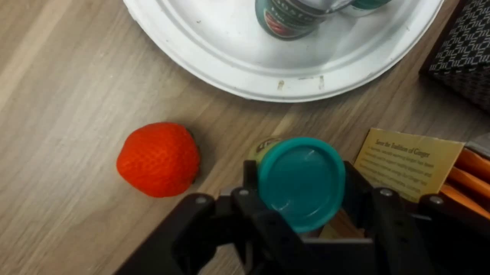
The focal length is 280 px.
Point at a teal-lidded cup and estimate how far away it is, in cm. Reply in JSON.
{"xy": [300, 163], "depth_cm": 15.2}
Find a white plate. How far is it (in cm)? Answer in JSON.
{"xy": [206, 31], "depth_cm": 18.0}
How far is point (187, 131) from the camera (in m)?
0.167
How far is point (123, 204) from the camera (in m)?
0.193
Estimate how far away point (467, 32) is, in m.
0.172
